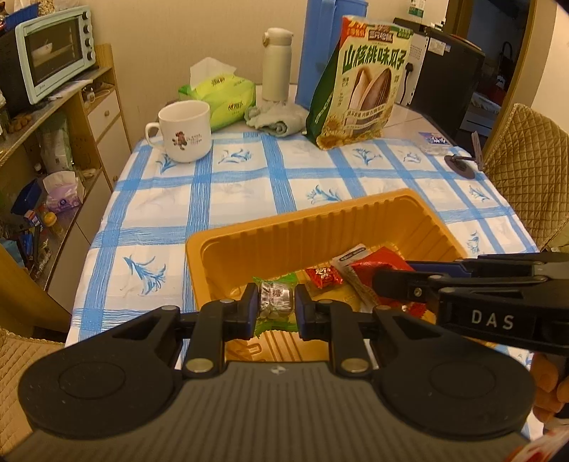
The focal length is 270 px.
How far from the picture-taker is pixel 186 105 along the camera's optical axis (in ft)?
1.31

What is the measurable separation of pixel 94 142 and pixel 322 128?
88.1 centimetres

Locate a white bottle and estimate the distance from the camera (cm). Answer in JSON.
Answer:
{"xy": [276, 64], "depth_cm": 54.2}

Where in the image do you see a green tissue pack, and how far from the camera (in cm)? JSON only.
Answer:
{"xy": [221, 96], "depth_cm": 46.0}

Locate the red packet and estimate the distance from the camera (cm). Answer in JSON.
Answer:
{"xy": [373, 267], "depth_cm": 17.0}

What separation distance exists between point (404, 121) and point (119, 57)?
1.16 meters

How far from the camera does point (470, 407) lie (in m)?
0.04

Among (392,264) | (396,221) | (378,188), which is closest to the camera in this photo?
(392,264)

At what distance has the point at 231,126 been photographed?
1.672 ft

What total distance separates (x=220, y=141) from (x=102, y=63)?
3.032 feet

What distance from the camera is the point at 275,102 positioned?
53.6cm

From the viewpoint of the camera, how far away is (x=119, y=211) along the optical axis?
333 mm

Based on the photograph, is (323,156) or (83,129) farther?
(83,129)

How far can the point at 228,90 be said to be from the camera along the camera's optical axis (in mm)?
469

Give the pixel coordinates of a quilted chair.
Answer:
(526,167)

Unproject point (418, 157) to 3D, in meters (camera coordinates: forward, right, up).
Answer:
(0.499, 0.302, 0.145)

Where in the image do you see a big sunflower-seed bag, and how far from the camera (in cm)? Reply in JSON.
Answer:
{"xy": [363, 82], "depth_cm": 39.4}

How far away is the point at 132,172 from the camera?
39.4 cm

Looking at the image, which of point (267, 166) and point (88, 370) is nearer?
point (88, 370)

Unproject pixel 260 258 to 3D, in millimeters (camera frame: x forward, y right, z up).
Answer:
(265, -17, -33)

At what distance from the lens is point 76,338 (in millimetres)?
206

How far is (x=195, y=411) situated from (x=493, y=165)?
3.666ft

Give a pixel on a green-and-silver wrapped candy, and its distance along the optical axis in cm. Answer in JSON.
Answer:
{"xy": [276, 302], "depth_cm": 13.6}
